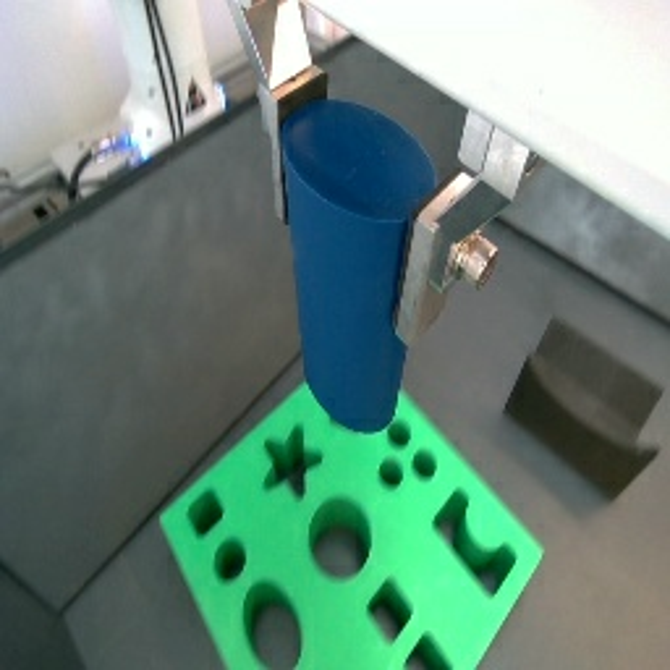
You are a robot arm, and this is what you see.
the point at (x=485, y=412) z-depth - 0.46 m
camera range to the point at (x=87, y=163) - 0.63 m
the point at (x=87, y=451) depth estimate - 0.37 m
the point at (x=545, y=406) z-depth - 0.41 m
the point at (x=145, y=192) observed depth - 0.40 m
